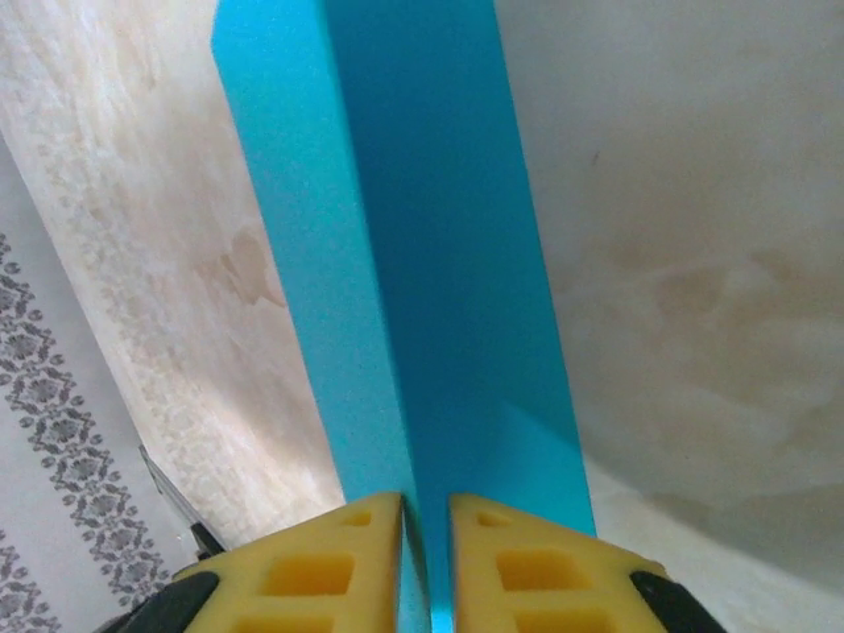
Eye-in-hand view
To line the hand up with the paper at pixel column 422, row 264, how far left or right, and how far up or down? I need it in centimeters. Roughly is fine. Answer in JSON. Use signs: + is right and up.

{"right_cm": 0, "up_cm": 5}

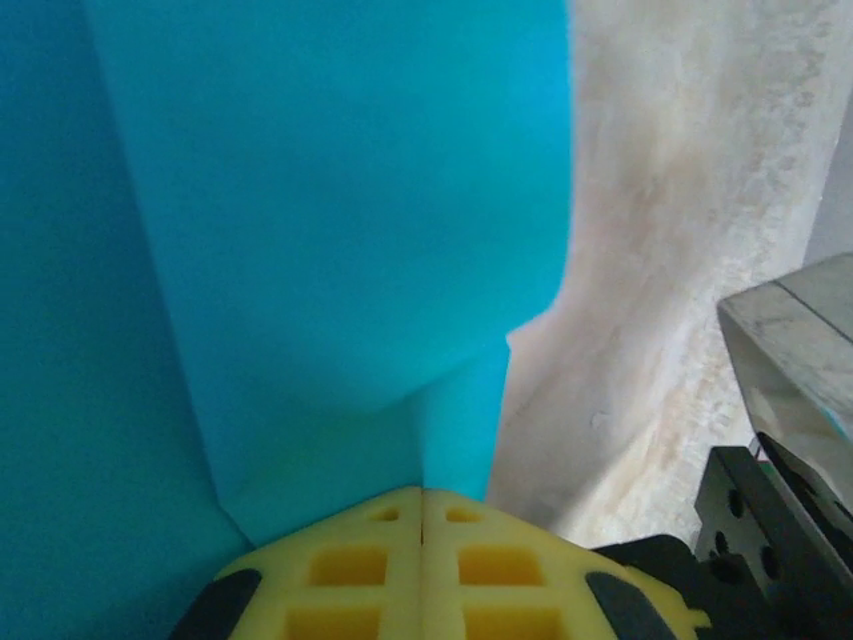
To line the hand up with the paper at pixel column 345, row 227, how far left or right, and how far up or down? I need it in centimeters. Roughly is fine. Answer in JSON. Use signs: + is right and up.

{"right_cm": -1, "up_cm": 5}

